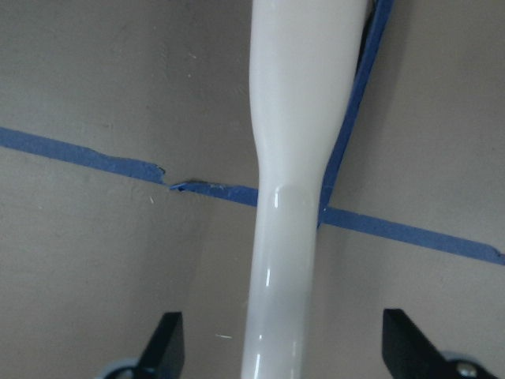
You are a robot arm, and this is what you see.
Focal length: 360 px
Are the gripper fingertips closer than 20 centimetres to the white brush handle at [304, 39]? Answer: yes
